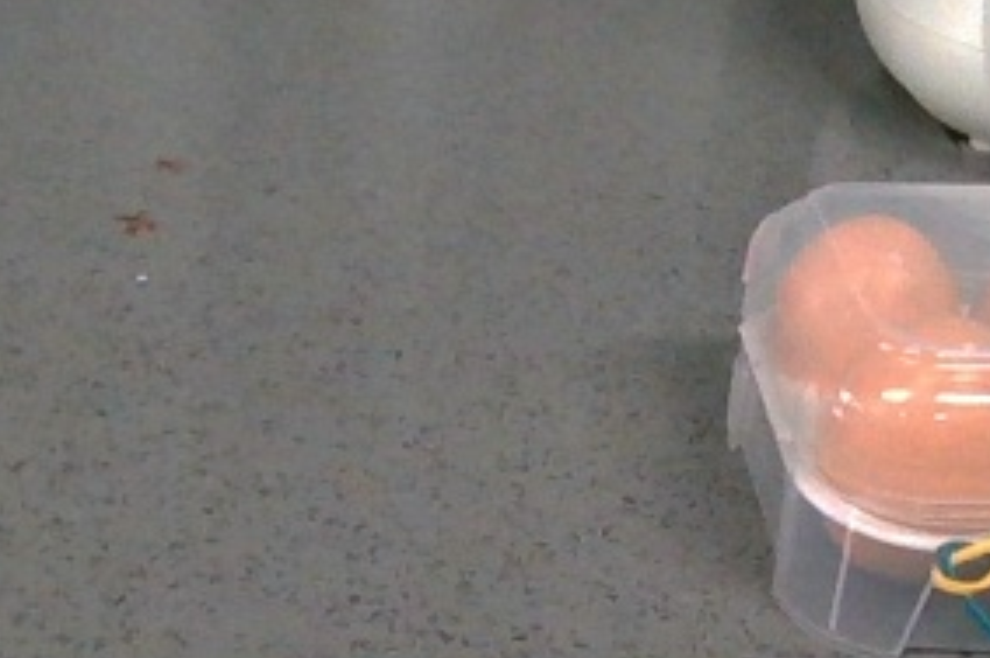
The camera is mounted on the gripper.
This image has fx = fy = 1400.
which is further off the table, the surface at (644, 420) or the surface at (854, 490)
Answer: The surface at (854, 490) is higher.
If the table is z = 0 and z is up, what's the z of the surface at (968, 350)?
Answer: It's 6.1 cm up.
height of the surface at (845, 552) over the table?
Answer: Its height is 2.4 cm.
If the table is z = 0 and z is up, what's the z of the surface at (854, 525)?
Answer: It's 3.1 cm up.
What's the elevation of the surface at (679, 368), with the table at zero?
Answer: It's 0.0 cm up.
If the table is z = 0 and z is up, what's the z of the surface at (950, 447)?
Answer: It's 4.7 cm up.
